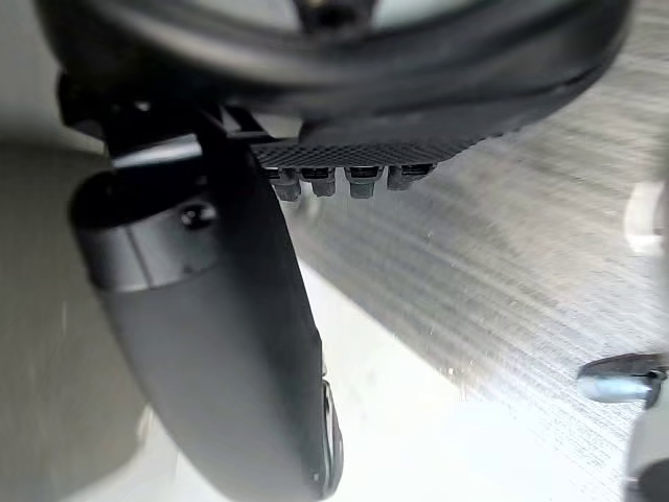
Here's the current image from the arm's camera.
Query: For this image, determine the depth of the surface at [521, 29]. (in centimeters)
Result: It's roughly 4.5 centimeters from the lens.
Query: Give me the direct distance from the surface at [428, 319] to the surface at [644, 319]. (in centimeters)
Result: Looks like 35.5 centimeters.
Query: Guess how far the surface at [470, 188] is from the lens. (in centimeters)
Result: Estimated at 60.6 centimeters.
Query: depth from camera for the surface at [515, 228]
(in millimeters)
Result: 569 millimeters, roughly.
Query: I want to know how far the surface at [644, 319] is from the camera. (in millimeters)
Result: About 477 millimeters from the camera.
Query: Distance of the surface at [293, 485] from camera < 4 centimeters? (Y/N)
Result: N
